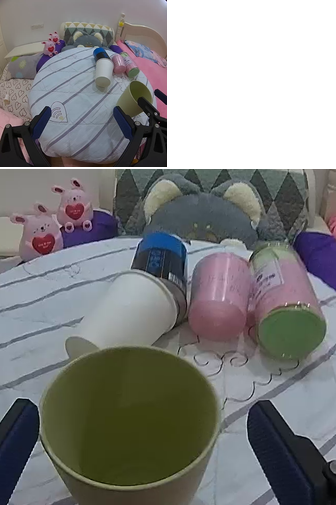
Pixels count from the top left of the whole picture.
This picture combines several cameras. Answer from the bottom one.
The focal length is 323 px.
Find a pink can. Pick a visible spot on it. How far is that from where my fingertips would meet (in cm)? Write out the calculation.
Where the fingertips would meet: pixel (144, 409), depth ≈ 12.9 cm
Pink can: pixel (218, 298), depth ≈ 28.5 cm
Ahead = object depth − fingertip depth = 28.5 − 12.9 = 15.6 cm
Right of the fingertips ≈ 6.8 cm
Down from the fingertips ≈ -5.7 cm
Total distance = √(ahead² + right² + down²) = √(15.6² + 6.8² + (-5.7)²) = 17.9 cm
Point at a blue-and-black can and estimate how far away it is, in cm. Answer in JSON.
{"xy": [161, 261], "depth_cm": 32.5}
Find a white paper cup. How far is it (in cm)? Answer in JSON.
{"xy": [130, 311], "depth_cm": 26.8}
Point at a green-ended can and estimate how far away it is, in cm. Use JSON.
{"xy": [286, 300], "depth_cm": 25.8}
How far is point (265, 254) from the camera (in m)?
0.334
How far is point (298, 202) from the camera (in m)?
0.918
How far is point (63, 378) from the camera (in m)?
0.146
